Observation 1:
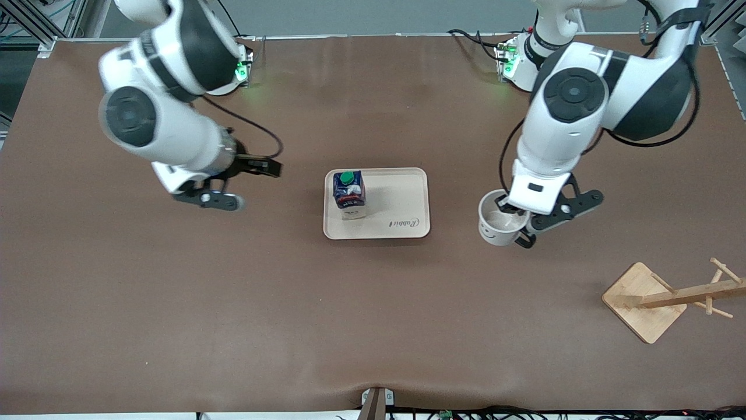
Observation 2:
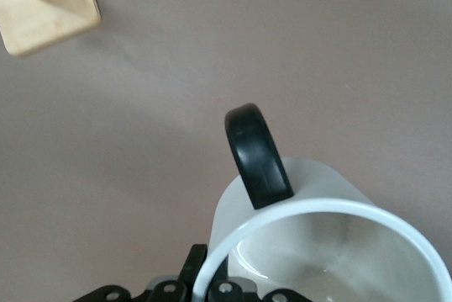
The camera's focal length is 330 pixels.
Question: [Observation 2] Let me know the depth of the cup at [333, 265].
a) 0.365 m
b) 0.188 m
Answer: b

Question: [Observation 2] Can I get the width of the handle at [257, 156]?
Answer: 0.015 m

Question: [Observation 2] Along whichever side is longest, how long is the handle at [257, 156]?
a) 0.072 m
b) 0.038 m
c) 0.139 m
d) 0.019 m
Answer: b

